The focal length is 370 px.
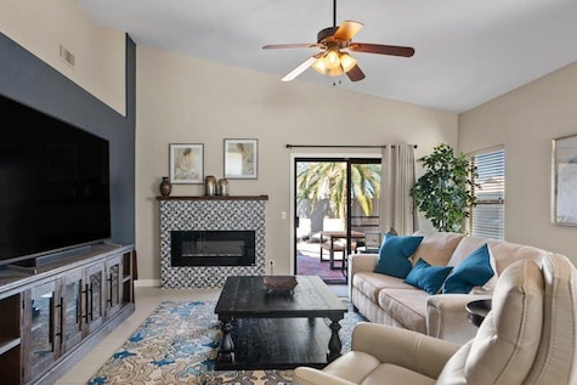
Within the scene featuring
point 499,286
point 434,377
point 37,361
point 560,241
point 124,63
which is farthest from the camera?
point 124,63

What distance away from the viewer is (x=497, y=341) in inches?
43.7

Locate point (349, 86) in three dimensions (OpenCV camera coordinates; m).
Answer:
(0.94, -1.67, 5.89)

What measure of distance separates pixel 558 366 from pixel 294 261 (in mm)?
4913

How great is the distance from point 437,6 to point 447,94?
224 centimetres

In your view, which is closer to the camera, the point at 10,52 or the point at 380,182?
the point at 10,52

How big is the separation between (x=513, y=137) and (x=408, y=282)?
2500 mm

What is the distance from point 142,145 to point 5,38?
2.93 meters

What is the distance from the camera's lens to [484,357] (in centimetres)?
113

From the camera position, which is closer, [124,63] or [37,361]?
[37,361]

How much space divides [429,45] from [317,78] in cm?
194

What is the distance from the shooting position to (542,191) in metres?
4.26

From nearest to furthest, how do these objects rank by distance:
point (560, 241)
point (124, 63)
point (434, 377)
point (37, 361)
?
point (434, 377) < point (37, 361) < point (560, 241) < point (124, 63)

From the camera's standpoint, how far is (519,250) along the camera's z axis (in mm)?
2999

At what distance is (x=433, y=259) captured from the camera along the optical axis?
12.6 feet

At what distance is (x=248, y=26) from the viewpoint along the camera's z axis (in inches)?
170

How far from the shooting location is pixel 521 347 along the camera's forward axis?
107 cm

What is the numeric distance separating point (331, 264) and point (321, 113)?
8.45 ft

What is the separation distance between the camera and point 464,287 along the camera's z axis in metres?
2.99

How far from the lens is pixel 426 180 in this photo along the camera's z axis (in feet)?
18.2

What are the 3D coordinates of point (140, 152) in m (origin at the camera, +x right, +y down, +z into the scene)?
(-2.34, -0.63, 5.67)

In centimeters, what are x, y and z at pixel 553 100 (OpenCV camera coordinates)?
(282, -99, 412)

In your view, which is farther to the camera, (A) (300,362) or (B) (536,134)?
(B) (536,134)
